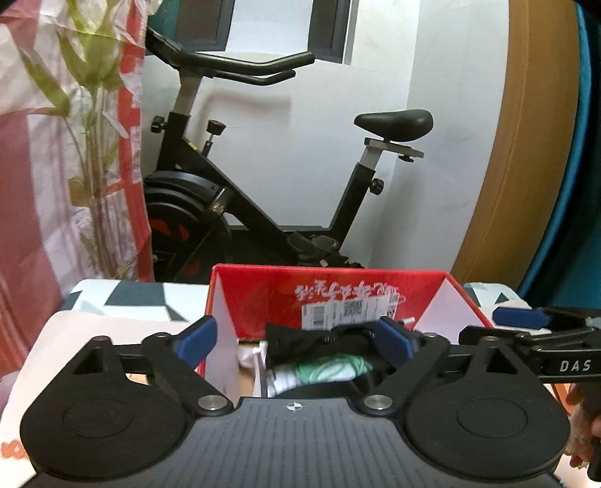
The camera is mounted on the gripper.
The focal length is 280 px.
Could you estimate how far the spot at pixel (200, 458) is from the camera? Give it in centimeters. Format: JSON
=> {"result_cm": 3.9}
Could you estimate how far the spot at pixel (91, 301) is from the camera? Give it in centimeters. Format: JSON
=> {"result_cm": 36.7}
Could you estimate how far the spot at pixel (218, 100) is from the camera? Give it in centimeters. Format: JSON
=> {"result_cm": 89.3}
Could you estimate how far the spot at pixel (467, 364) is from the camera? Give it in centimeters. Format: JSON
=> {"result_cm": 7.8}
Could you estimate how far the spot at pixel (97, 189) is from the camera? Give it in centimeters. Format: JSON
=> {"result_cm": 43.5}
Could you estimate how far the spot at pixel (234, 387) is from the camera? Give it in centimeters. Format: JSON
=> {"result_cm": 25.9}
